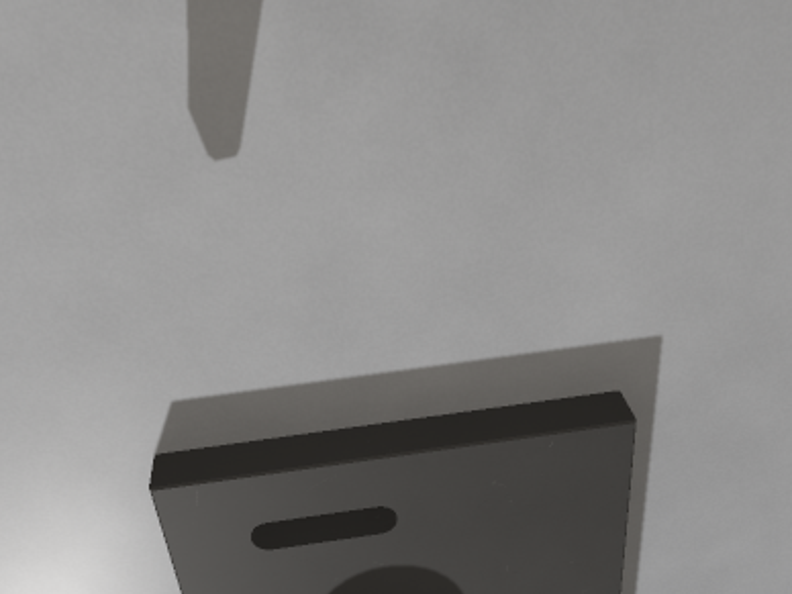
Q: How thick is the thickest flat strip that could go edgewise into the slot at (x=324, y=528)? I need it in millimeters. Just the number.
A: 8
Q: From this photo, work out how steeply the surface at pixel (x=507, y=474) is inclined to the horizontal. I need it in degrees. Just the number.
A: 0
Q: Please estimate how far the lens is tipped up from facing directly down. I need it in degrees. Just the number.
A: 30
